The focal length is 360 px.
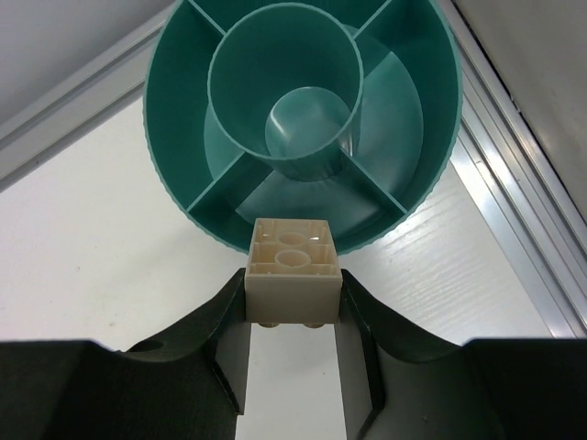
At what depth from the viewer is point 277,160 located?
14.3cm

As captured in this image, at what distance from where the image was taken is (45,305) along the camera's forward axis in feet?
0.955

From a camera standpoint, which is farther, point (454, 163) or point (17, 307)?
point (17, 307)

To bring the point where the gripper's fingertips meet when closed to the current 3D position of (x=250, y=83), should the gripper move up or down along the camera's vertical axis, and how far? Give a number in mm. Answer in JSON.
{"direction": "up", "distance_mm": 92}

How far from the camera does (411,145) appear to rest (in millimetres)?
211

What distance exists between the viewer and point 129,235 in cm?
27.9

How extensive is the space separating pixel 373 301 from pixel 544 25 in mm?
235

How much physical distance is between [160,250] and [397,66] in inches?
8.24

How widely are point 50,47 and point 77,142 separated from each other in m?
0.075

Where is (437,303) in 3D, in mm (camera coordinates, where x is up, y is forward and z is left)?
(-55, 249, -96)

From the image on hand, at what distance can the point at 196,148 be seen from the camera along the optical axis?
218mm

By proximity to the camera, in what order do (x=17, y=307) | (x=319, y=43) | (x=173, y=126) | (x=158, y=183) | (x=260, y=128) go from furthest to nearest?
(x=17, y=307), (x=158, y=183), (x=260, y=128), (x=173, y=126), (x=319, y=43)

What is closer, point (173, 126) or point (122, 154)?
point (173, 126)

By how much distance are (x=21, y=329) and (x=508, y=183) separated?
0.395m

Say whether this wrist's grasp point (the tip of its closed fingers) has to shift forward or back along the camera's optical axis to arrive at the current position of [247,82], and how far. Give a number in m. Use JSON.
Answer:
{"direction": "forward", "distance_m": 0.026}

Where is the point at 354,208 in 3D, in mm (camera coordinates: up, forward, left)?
(10, 220, -33)

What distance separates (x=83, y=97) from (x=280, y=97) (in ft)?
0.620

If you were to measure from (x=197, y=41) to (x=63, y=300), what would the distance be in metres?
0.232

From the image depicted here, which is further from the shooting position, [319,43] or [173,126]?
[173,126]

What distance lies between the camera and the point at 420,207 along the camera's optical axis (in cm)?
24.8

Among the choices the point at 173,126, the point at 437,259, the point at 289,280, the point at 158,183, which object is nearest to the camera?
the point at 289,280

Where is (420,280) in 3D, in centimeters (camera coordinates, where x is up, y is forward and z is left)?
(-3.9, 25.0, -8.4)

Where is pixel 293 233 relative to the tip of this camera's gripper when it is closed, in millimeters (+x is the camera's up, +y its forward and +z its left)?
(18, 2, 0)

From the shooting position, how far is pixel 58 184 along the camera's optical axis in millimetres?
286

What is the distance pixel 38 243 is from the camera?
0.290 meters

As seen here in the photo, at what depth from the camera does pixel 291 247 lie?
0.142 m

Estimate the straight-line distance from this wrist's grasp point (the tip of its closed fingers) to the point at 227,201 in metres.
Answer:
0.076
